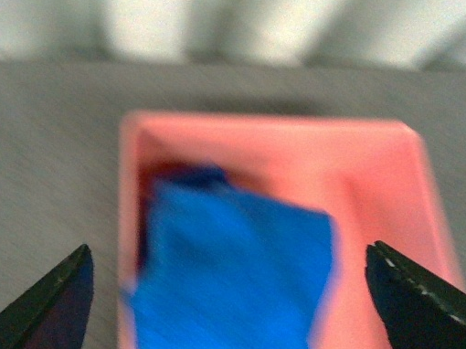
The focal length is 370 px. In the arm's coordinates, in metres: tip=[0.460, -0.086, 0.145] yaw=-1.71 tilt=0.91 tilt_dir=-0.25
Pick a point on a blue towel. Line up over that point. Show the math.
Blue towel: pixel (238, 286)
Spot straight below the gripper: (171, 288)
Offset right in the image ≈ 0.046 m
Offset up in the image ≈ 0.003 m
Image right, in the arm's axes = (cos(yaw), sin(yaw)) = (cos(-1.71), sin(-1.71)) = (-0.139, -0.990)
Image up, in the arm's axes = (-sin(yaw), cos(yaw)) = (0.990, -0.139)
Move = offset right · image right + offset up · image up = 0.046 · (-0.139, -0.990) + 0.003 · (0.990, -0.139) = (-0.003, -0.046) m
Goal = tip + move = (0.460, -0.086) + (-0.003, -0.046) = (0.457, -0.132) m
Length of the move = √((-0.003)² + (-0.046)²) = 0.046 m
Lined up already (within 0.02 m)? 0.046 ≥ 0.02, so no
